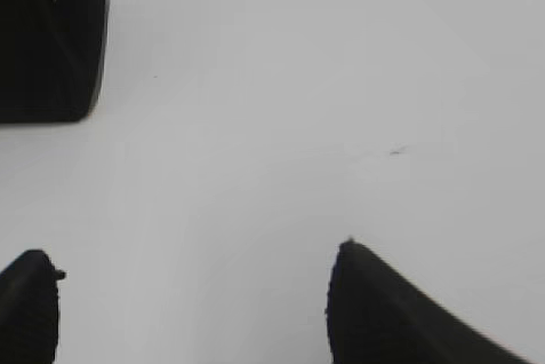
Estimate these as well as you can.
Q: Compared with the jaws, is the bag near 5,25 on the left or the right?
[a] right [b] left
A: [b]
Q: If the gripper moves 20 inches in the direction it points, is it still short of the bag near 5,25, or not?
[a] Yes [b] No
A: [b]
